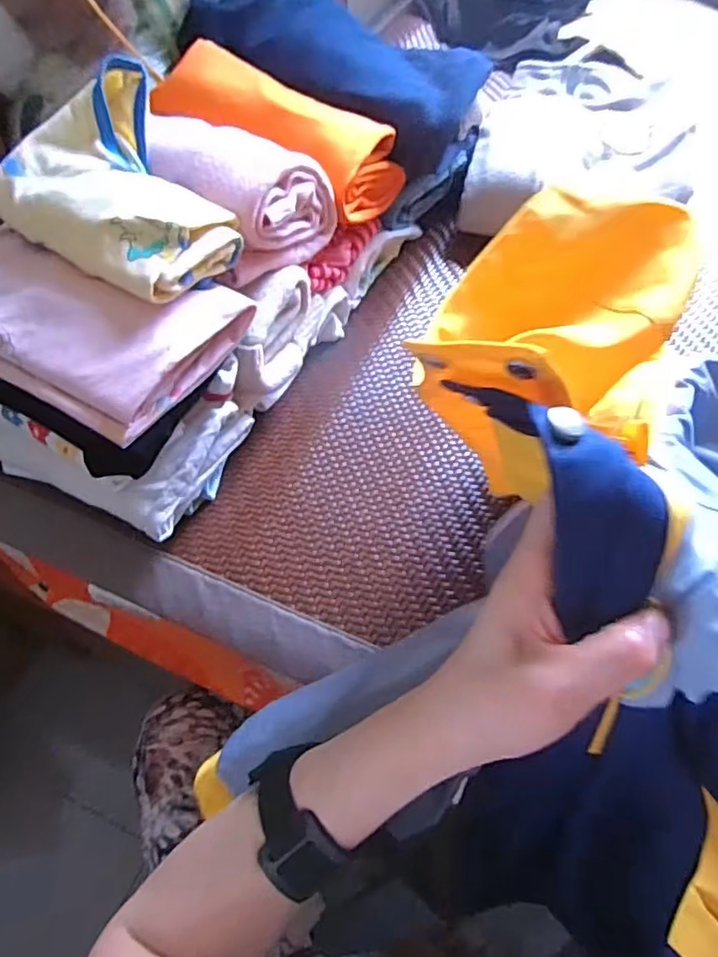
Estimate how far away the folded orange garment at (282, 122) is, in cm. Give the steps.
Edge pixels: (177, 62), (398, 195)
Physical size ≈ 23.3 cm
Size in pixels = √((398 - 177)² + (195 - 62)²) = 258 px
Focal length ≈ 600 px
Distance from the camera = focal length · physical size / size in pixels = 600 · 23.3 / 258 = 54.2 cm
